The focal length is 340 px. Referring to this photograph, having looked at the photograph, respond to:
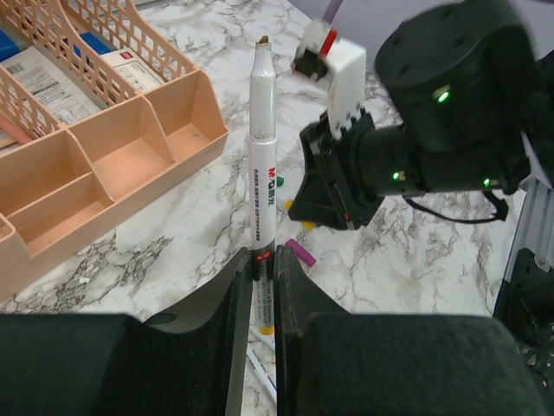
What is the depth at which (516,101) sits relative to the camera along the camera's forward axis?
7.07 inches

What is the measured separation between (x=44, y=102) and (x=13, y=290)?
0.21 m

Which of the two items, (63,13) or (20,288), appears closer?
(20,288)

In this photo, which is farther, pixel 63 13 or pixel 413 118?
pixel 63 13

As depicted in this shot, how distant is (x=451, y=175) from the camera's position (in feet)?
0.75

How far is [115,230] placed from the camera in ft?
1.15

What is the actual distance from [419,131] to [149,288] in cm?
27.9

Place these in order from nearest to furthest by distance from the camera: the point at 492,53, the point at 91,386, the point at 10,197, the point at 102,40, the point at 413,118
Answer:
1. the point at 91,386
2. the point at 492,53
3. the point at 413,118
4. the point at 10,197
5. the point at 102,40

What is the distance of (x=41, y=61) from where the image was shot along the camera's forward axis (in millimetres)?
394

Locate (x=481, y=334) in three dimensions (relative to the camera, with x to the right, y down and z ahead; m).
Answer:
(0.020, 0.012, 0.033)

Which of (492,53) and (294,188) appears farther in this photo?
(294,188)

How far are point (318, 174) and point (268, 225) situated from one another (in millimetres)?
184

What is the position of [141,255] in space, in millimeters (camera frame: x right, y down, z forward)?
(-142, 44, 346)

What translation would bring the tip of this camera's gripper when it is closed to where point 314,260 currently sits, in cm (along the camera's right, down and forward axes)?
(4.8, 3.8, 25.5)

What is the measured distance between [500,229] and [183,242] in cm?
52.2

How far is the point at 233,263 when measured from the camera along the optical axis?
12.2cm

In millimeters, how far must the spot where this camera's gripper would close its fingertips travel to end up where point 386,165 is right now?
146

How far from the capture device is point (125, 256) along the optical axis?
0.34 metres

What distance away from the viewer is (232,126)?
47.8 cm

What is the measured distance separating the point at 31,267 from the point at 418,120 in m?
0.32

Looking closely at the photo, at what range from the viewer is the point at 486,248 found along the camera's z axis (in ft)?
1.75

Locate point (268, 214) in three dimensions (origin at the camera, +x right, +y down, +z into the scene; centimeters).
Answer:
(-0.4, 0.1, 12.5)

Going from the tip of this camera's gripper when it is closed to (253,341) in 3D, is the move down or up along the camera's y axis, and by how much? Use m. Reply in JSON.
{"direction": "down", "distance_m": 0.111}

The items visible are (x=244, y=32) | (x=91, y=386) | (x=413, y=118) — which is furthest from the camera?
(x=244, y=32)

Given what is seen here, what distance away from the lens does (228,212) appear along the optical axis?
407 millimetres

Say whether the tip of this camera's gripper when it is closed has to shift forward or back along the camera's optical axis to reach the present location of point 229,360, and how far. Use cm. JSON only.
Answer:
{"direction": "back", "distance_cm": 7.0}

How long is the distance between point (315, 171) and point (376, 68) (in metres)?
0.12
